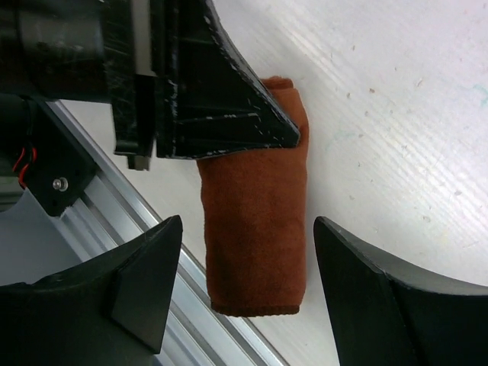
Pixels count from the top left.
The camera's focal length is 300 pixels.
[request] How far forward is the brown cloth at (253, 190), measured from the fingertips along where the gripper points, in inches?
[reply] 1.2 inches
